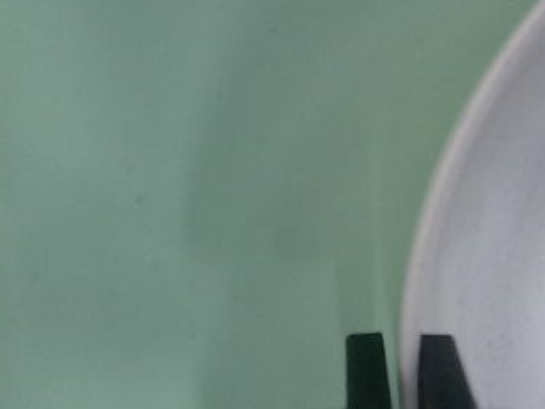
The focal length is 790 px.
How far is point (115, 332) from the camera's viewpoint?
15.2 centimetres

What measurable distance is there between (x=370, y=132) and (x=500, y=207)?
3.4 cm

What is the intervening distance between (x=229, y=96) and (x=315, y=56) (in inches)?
0.70

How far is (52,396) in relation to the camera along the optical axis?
153 millimetres

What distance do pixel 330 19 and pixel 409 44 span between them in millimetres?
17

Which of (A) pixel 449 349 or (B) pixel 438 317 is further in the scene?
(B) pixel 438 317

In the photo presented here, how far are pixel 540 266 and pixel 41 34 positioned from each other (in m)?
0.112

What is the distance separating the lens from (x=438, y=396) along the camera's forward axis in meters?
0.127

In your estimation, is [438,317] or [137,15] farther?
[438,317]

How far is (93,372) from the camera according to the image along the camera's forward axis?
153 millimetres

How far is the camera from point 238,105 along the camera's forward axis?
146 millimetres

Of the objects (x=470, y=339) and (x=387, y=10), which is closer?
(x=387, y=10)

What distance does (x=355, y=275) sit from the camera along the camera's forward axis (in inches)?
6.38

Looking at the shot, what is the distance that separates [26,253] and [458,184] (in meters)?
0.083

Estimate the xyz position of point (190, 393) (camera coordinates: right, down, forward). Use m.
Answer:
(-0.016, 0.037, 0.159)

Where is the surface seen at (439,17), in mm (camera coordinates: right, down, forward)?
(33, -37, 152)

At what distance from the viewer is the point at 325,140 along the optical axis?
152mm

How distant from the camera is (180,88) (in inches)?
5.60

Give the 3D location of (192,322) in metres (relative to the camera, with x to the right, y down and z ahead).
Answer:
(-0.015, 0.023, 0.155)

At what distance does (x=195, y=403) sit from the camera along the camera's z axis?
0.160 metres

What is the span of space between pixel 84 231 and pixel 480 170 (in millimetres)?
78
